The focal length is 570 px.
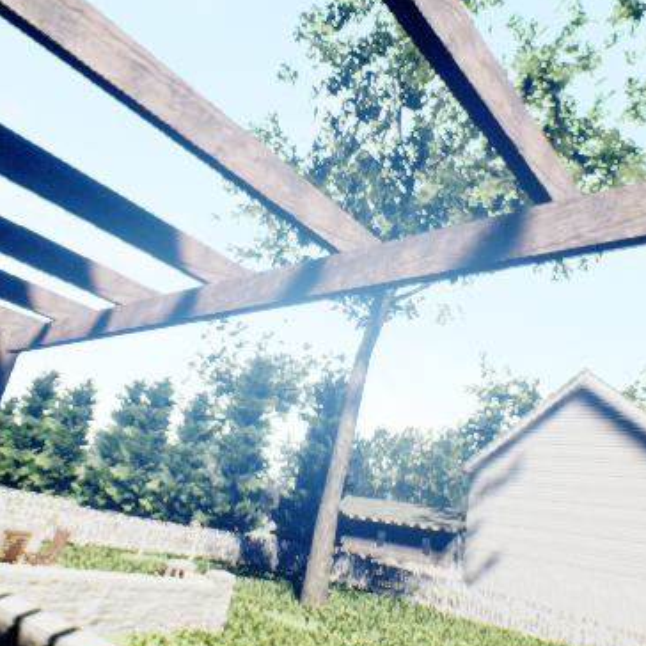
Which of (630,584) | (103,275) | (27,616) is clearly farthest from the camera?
(630,584)

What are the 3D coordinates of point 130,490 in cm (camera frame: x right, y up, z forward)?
(-1490, -1302, 4451)

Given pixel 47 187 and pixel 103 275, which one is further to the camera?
pixel 103 275

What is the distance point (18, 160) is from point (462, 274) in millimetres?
1628

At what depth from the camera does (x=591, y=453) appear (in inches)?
891

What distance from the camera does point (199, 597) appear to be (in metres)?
10.8

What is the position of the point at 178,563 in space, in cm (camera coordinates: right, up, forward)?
(-303, -506, 1203)

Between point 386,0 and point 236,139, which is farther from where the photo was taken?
point 236,139

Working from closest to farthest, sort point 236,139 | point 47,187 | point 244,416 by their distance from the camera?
point 236,139 → point 47,187 → point 244,416

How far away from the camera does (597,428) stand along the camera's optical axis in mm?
22842

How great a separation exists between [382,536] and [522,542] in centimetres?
3723

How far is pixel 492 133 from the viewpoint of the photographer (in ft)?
4.64

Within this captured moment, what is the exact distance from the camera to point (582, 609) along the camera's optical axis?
20.8m

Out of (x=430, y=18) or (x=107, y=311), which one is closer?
(x=430, y=18)

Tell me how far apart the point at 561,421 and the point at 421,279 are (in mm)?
24529

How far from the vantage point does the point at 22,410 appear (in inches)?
2364

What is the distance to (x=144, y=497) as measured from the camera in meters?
45.1

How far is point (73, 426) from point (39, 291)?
55.3 meters

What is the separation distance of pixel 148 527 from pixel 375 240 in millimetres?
25287

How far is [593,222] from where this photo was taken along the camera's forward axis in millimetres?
1517

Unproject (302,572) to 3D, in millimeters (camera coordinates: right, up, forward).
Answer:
(-1008, -12764, 29061)

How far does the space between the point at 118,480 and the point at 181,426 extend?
6562mm

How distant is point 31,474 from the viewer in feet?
172
